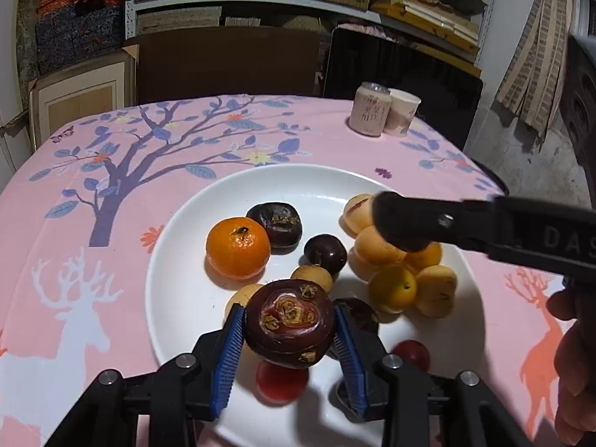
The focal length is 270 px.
After exchanging the positions of the orange fruit at (238,244) and the paper cup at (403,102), would the camera see the paper cup as the more distant of the two?
1. yes
2. no
Answer:
2.
If objects are stored in an array ordered by image column, with index 0 at the left, which gets index 0: the paper cup or the orange fruit at (238,244)?
1. the orange fruit
2. the paper cup
Answer:
1.
Would taping a card over the right half of the image leave the paper cup mostly uncovered?
1. no
2. yes
Answer:
1.
If I tell someone to run a cable straight from the camera to one object, which needs less cable, the orange fruit at (238,244) or the paper cup?
1. the paper cup
2. the orange fruit
Answer:
2.
In a Cartesian frame with y pointing up over the image, would subtracting the y of the paper cup from the y of the small brown-green round fruit at (309,270) give a negative or positive number?
1. positive
2. negative
Answer:
2.
